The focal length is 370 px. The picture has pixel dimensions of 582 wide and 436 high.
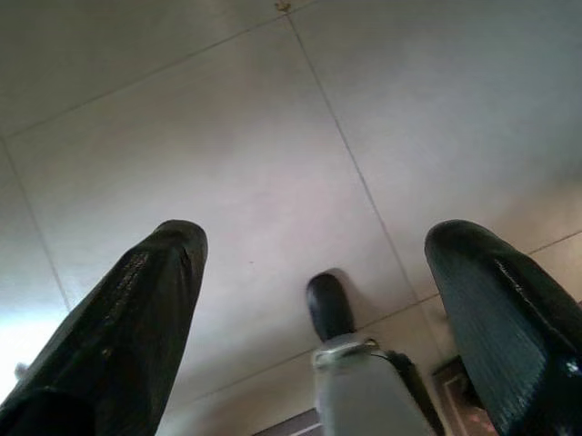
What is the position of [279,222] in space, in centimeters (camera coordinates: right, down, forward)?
(-2.6, 0.7, 66.9)

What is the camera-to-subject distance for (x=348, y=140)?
67.2cm

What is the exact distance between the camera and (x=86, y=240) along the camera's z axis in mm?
675

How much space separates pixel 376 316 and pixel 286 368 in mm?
185

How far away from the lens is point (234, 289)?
26.26 inches

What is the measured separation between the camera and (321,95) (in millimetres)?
677

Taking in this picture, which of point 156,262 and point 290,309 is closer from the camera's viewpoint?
point 156,262

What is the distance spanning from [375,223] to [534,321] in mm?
613

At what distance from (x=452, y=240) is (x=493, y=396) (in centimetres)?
3.5

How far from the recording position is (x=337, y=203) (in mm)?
668

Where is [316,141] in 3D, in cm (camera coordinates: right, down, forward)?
(4.1, -14.0, 67.3)

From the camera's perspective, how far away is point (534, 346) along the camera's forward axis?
6.1cm

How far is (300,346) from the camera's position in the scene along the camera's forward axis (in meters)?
0.663

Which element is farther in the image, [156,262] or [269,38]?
[269,38]

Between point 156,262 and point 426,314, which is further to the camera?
point 426,314

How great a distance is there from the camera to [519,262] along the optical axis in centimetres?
7.3

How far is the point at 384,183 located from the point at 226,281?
33.2cm

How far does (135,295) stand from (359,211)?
62.0 centimetres

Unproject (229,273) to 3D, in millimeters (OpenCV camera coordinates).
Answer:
(-116, 100, 668)

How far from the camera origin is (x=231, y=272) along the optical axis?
668mm

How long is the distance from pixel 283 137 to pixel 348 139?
119 mm
